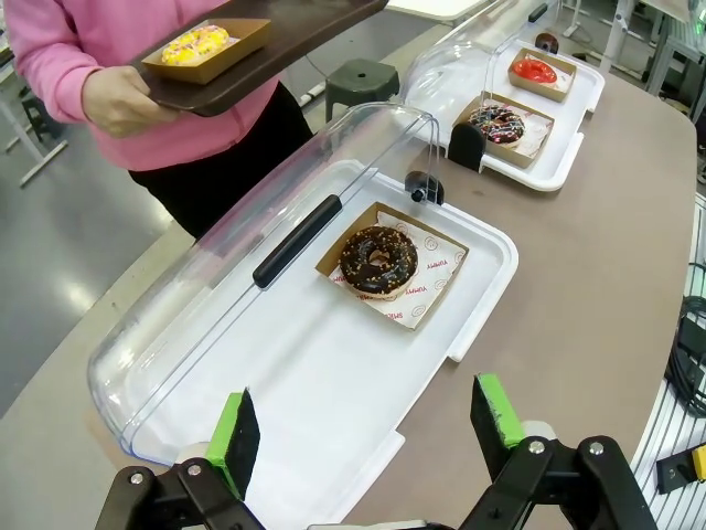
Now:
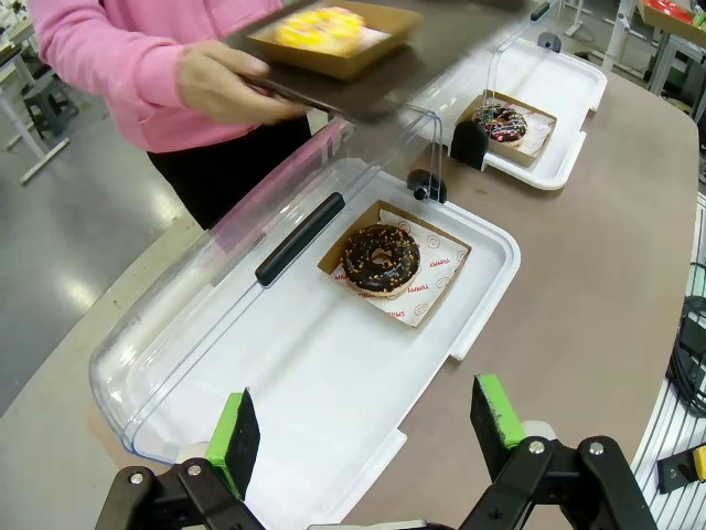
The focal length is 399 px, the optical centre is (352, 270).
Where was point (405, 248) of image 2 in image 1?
[403, 250]
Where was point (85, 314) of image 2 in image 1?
[84, 316]
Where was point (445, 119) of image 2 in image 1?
[442, 121]
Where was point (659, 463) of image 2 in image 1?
[658, 463]
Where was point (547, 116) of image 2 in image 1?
[545, 117]
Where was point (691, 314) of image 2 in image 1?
[689, 314]
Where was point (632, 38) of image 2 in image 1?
[630, 38]
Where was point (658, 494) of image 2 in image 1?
[657, 494]
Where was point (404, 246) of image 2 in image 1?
[401, 248]
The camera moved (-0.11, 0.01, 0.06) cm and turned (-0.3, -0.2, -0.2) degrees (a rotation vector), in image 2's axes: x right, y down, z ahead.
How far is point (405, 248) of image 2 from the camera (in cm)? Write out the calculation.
Same point in image 1: (403, 250)
Lens distortion: small
Corrected for the turn = (403, 250) rotated by (0.3, 0.2, 0.2) degrees = (405, 248)
Disparity in x = 405 − 405 = 0 px, too small to triangulate
Depth by eye ≈ 48.0 cm
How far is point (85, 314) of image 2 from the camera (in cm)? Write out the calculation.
Same point in image 1: (84, 316)
Lens distortion: too large to triangulate
Depth by eye ≈ 160.5 cm
